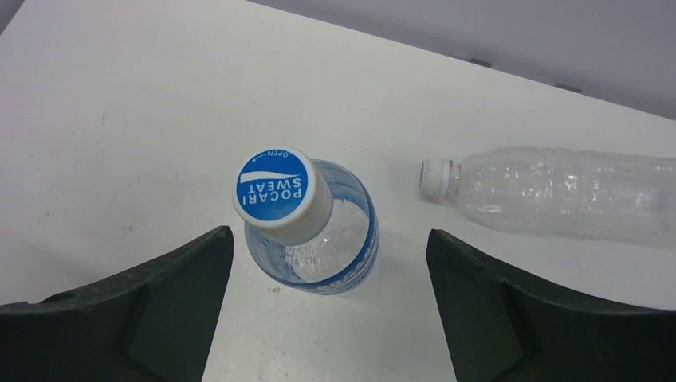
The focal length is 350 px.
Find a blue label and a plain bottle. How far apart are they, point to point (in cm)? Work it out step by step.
Blue label: at (273, 174), depth ≈ 11.3 cm
Plain bottle: at (527, 190), depth ≈ 31.0 cm
Gap in the image plane ≈ 19.3 cm
Depth gap = 31.0 - 11.3 = 19.7 cm
Distance = sqrt(gap in the image plane^2 + depth gap^2) = sqrt(19.3^2 + 19.7^2) = 27.6 cm
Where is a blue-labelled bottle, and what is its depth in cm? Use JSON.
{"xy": [301, 199], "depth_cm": 10.9}
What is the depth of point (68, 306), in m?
0.063
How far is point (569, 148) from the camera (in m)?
0.317
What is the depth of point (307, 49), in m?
0.372
